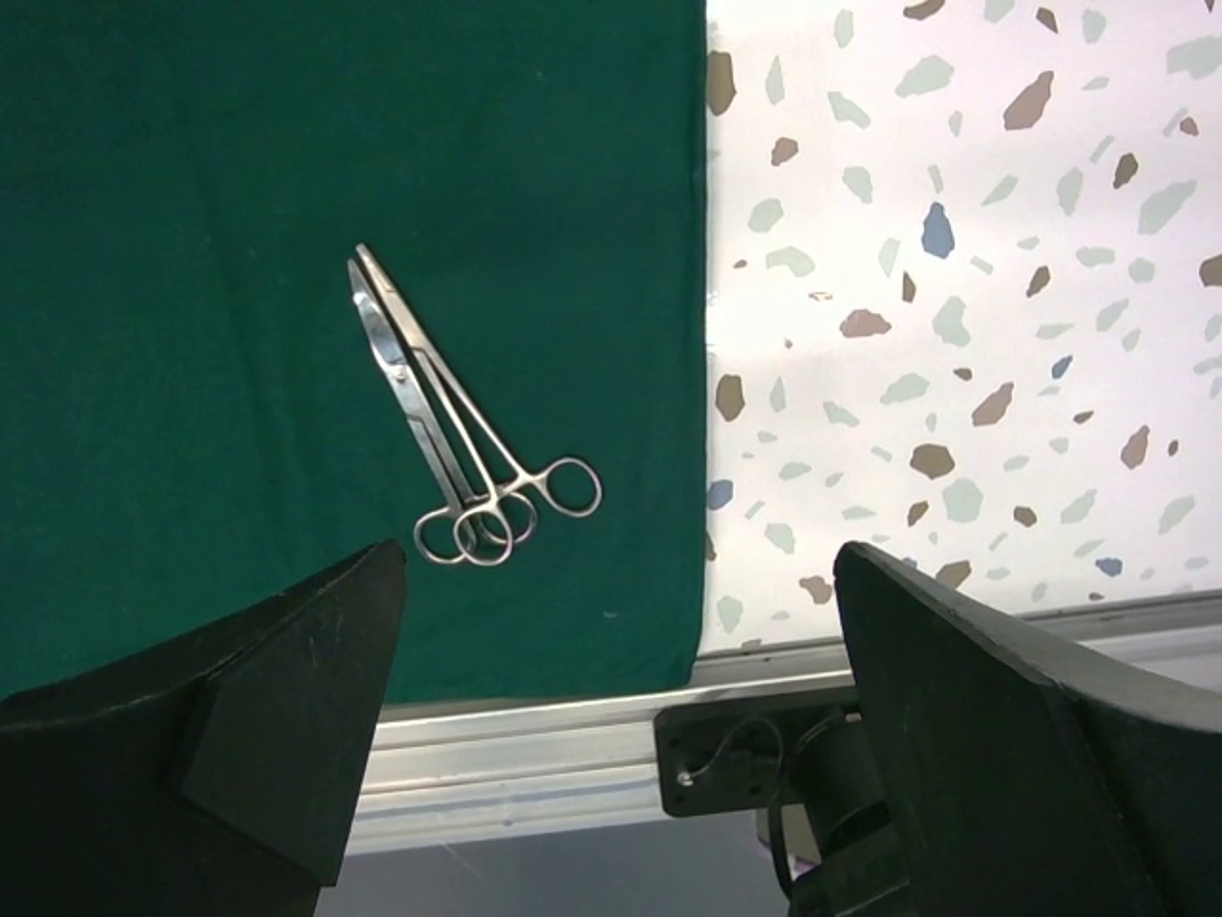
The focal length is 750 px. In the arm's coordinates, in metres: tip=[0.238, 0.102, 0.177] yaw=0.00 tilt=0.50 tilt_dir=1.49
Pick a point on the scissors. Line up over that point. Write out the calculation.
Scissors: pixel (485, 533)
Going straight down, the gripper lands at: (606, 363)
Gap right in the picture ≈ -0.054 m
Gap up in the picture ≈ -0.076 m
Picture right, in the arm's axes = (cos(yaw), sin(yaw)) = (cos(0.00), sin(0.00)) = (1.000, 0.000)
Picture up, in the arm's axes = (-sin(yaw), cos(yaw)) = (0.000, 1.000)
Move = gap right * picture right + gap up * picture up = -0.054 * (1.000, 0.000) + (-0.076) * (0.000, 1.000) = (-0.054, -0.076) m
New position = tip + move = (0.238, 0.102) + (-0.054, -0.076) = (0.184, 0.026) m
Length of the move = sqrt((-0.054)^2 + (-0.076)^2) = 0.093 m
Already lined up (within 0.02 m)? 0.093 >= 0.02, so no
